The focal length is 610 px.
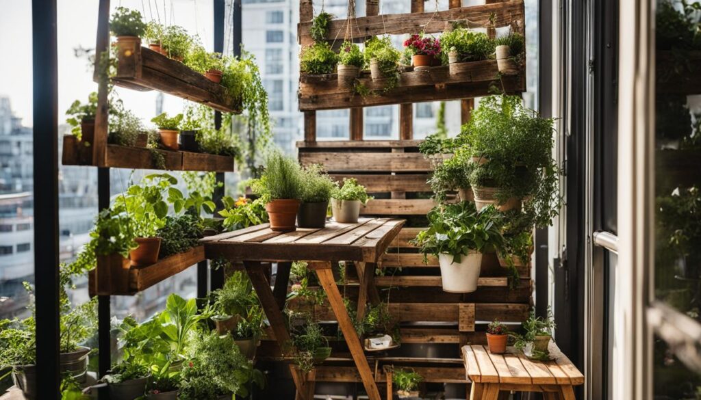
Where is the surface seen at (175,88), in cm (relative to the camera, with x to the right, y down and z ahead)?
(-87, -56, 302)

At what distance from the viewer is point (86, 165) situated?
92.9 inches

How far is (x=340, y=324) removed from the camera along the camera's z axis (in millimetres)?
3238

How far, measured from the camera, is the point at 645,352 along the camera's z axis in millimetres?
1879

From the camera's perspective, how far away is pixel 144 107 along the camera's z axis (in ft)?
11.9

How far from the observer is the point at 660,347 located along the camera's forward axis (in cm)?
178

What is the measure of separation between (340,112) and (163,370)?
255cm

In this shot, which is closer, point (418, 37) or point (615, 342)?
point (615, 342)

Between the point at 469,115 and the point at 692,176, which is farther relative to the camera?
the point at 469,115

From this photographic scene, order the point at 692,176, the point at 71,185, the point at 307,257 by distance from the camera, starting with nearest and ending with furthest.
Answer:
1. the point at 692,176
2. the point at 307,257
3. the point at 71,185

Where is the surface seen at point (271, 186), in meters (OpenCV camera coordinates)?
(-0.44, -0.08, 3.39)

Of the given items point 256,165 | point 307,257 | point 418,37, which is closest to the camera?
point 307,257

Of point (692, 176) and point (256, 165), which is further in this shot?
point (256, 165)

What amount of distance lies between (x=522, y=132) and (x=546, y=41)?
46.4 inches

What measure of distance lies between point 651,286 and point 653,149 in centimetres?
42

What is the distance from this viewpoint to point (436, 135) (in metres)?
4.33

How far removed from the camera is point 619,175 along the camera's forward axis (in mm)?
2107

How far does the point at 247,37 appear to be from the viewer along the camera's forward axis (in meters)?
5.22

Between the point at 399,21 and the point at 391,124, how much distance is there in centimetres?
81

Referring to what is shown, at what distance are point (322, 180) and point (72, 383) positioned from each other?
167cm

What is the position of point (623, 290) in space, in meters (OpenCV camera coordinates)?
(0.93, 0.31, 2.05)

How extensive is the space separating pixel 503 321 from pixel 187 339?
7.28 ft

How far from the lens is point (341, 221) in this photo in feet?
12.9
